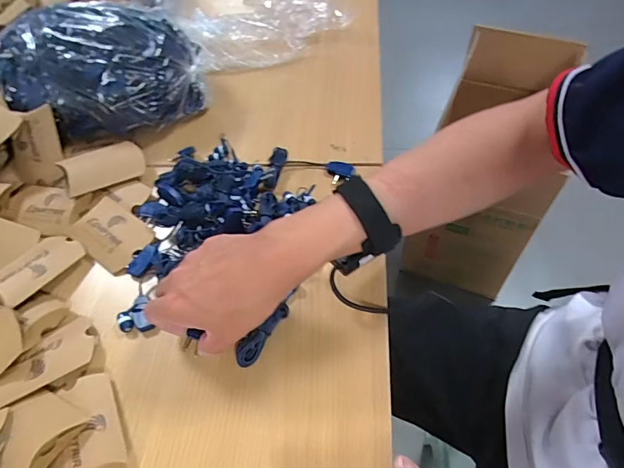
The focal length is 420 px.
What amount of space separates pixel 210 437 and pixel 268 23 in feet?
1.903

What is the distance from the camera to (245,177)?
0.494 meters

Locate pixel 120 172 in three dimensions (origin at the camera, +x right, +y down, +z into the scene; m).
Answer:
(-0.227, -0.074, 0.524)

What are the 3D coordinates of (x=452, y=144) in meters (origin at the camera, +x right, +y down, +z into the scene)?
(0.115, -0.073, 0.326)

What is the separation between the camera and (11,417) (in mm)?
369

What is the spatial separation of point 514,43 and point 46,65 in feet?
3.498

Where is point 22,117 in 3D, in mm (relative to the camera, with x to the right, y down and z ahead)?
(-331, -136, 514)

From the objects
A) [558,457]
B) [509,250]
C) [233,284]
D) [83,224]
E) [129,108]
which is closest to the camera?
[233,284]

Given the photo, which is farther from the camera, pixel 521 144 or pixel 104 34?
pixel 104 34

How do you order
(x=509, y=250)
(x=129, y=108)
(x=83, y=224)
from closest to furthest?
(x=83, y=224) → (x=129, y=108) → (x=509, y=250)

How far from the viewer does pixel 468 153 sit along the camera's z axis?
1.043 ft

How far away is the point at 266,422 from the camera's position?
35.3cm

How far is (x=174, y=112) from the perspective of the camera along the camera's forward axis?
1.834ft

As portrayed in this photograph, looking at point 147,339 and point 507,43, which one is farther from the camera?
point 507,43

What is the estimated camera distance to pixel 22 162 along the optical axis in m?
0.529

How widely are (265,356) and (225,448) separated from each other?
0.076 metres

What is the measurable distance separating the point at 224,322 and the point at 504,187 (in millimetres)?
255

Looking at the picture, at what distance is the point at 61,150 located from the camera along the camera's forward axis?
526 mm

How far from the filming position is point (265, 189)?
0.497 metres

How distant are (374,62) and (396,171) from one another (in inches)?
17.42

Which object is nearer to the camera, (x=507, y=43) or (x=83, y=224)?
(x=83, y=224)

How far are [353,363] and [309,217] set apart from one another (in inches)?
5.67

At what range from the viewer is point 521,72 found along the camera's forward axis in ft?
3.624
